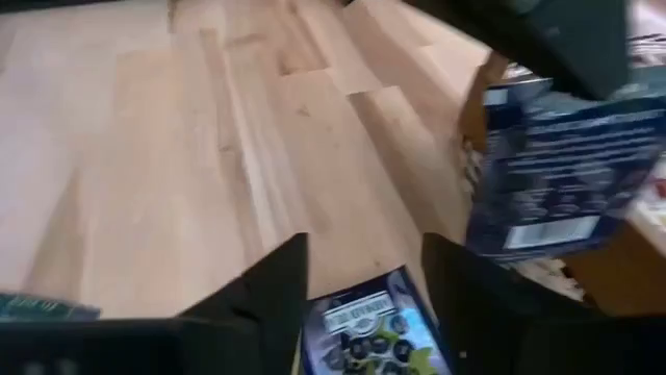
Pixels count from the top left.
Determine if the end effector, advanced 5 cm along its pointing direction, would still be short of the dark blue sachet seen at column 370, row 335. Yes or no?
no

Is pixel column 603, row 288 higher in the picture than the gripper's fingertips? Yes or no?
No.

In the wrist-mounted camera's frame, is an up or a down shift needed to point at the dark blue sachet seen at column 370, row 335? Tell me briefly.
Down, in its own frame.

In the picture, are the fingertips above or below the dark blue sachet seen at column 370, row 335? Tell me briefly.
The fingertips appear above the dark blue sachet seen at column 370, row 335 in the picture.

